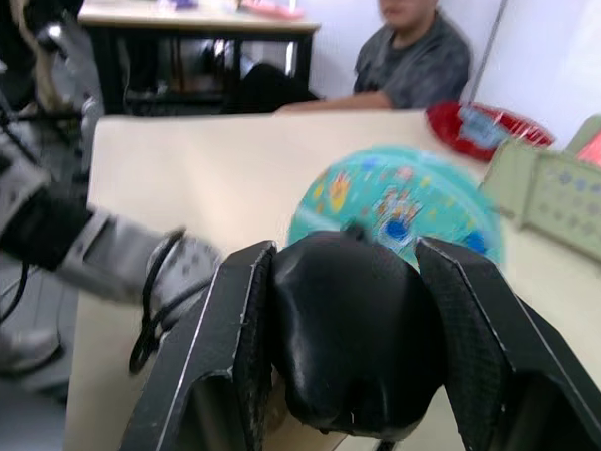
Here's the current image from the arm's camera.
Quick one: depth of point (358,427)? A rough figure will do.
It's about 7 cm away.
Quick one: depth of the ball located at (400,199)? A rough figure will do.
It's about 26 cm away.
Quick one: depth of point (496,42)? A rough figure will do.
It's about 87 cm away.
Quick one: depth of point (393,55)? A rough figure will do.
It's about 115 cm away.
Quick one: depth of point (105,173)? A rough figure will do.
It's about 52 cm away.
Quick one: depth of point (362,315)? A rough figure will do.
It's about 7 cm away.
